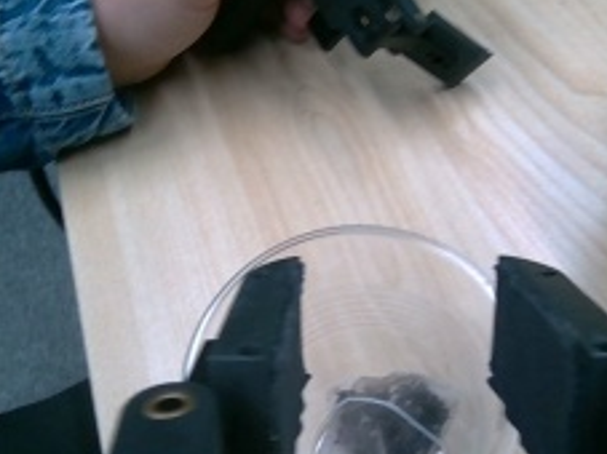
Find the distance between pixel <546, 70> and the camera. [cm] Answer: 28.3 centimetres
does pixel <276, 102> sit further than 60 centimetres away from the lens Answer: no
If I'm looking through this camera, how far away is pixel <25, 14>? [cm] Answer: 25.6 centimetres
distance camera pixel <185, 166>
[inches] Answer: 11.3 inches
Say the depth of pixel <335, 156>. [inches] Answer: 10.8 inches
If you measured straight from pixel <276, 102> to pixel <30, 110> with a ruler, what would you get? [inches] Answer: 4.4 inches
